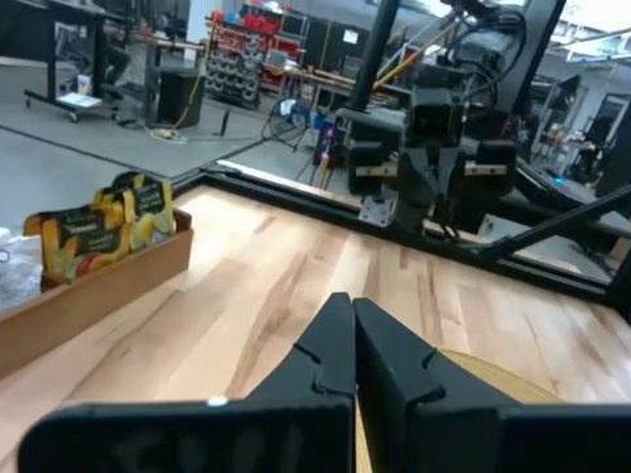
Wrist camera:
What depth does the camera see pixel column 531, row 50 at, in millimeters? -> 896mm
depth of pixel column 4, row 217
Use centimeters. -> 205.5cm
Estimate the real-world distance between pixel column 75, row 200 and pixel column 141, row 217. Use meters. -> 2.307m
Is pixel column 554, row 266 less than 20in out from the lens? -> No
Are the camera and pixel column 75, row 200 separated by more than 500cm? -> No
